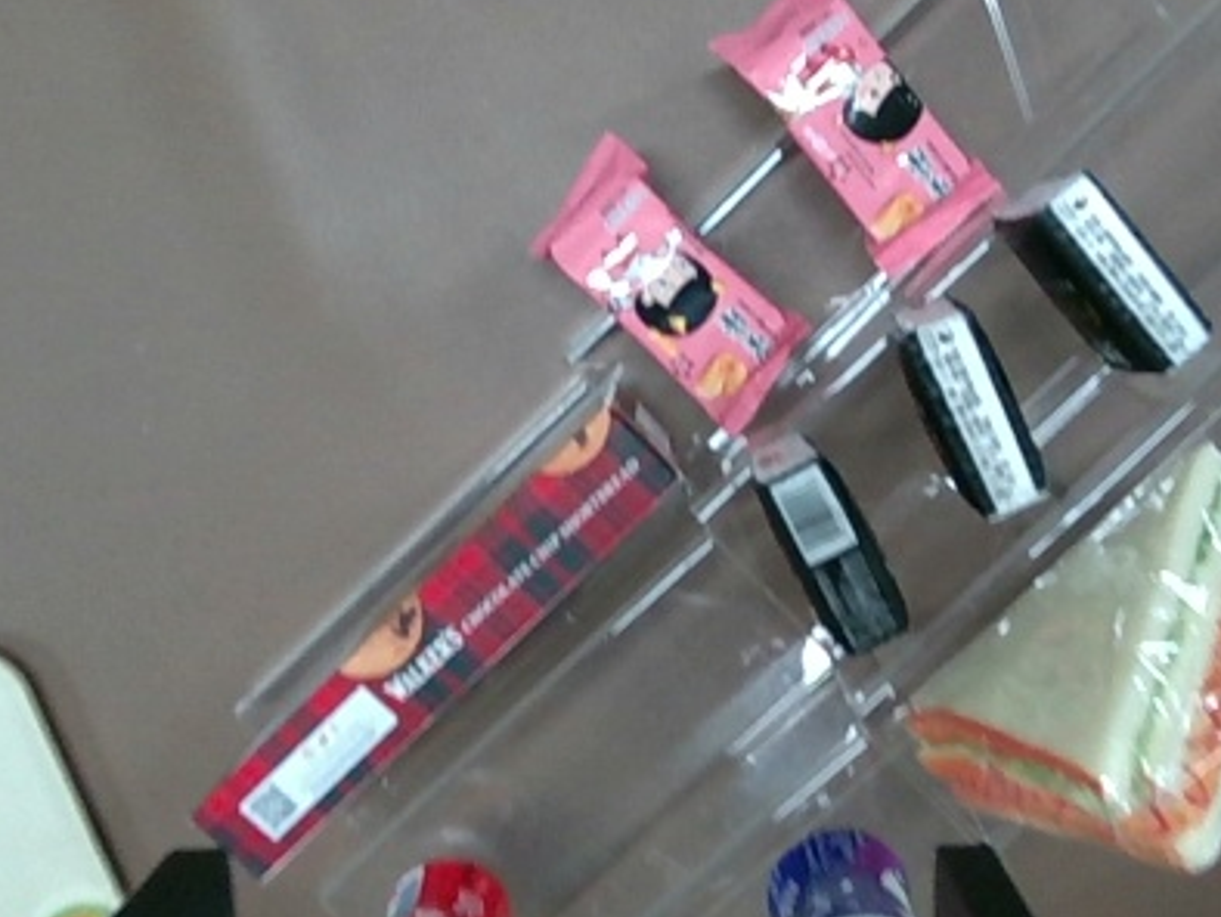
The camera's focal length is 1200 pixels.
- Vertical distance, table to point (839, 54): 2.7 inches.
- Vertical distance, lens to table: 21.8 inches.
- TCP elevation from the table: 16.1 inches.
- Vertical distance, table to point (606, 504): 4.4 inches.
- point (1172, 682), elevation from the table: 8.9 inches.
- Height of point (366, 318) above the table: 0.0 inches.
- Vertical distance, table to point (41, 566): 0.0 inches.
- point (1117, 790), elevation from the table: 10.0 inches.
